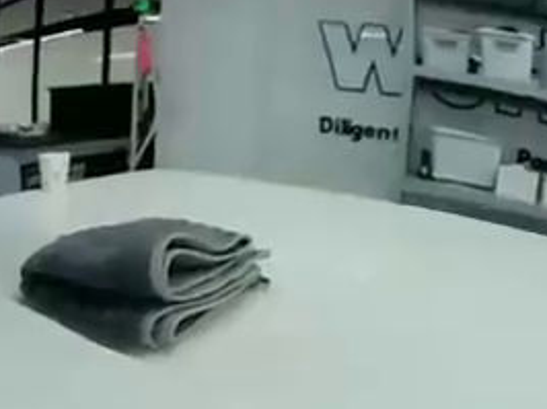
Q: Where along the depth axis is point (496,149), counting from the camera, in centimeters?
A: 211.8 cm
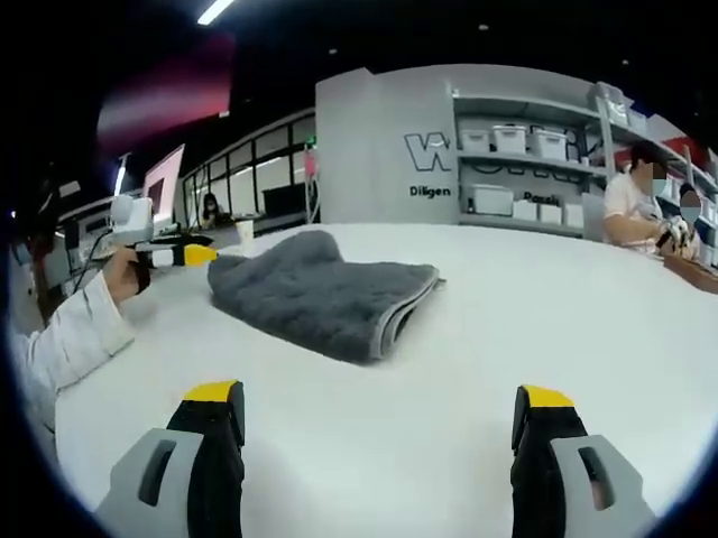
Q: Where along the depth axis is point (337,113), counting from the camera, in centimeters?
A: 242.7 cm
